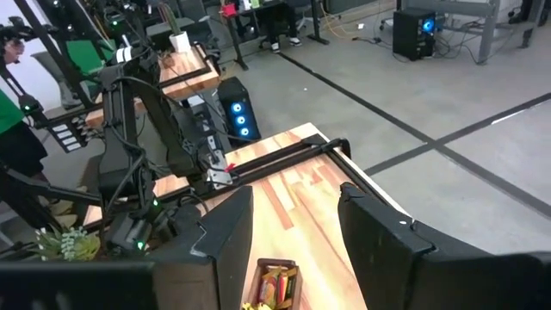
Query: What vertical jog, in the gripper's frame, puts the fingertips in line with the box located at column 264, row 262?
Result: Move the gripper 30.7 cm down.
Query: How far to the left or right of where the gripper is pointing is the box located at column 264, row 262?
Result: It's 2.8 cm left.
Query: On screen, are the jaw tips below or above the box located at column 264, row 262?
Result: The jaw tips appear above the box located at column 264, row 262 in the camera image.
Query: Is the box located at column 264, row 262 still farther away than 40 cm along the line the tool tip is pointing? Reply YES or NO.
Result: NO.
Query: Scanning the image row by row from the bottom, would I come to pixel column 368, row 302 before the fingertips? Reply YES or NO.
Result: YES.
